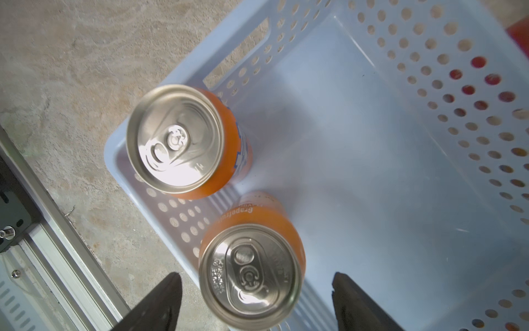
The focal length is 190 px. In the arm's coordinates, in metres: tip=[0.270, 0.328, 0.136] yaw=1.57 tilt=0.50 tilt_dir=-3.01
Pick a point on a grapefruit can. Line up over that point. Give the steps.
Grapefruit can: at (252, 269)
Spot straight below the gripper: (257, 278)
Error right in the picture ≈ -0.003 m
Error up in the picture ≈ 0.005 m
Picture right, in the arm's axes = (cos(yaw), sin(yaw)) = (cos(1.57), sin(1.57)) = (0.001, 1.000)
Picture up, in the arm's axes = (-sin(yaw), cos(yaw)) = (-1.000, 0.001)
Move = error right * picture right + error up * picture up = -0.003 * (0.001, 1.000) + 0.005 * (-1.000, 0.001) = (-0.005, -0.003) m
New position = tip + move = (0.270, 0.328) + (-0.005, -0.003) = (0.265, 0.325) m
Length of the move = sqrt((-0.005)^2 + (-0.003)^2) = 0.006 m
Lined up to begin with (within 0.02 m)? 0.006 < 0.02, so yes
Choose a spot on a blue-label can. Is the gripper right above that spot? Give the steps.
Blue-label can: at (175, 137)
Spot straight below the gripper: (257, 278)
Error right in the picture ≈ -0.046 m
Error up in the picture ≈ 0.070 m
Picture right, in the arm's axes = (cos(yaw), sin(yaw)) = (cos(1.57), sin(1.57)) = (0.001, 1.000)
Picture up, in the arm's axes = (-sin(yaw), cos(yaw)) = (-1.000, 0.001)
Move = error right * picture right + error up * picture up = -0.046 * (0.001, 1.000) + 0.070 * (-1.000, 0.001) = (-0.070, -0.046) m
New position = tip + move = (0.270, 0.328) + (-0.070, -0.046) = (0.200, 0.282) m
Length of the move = sqrt((-0.070)^2 + (-0.046)^2) = 0.084 m
Lined up (within 0.02 m)? 0.084 >= 0.02, so no
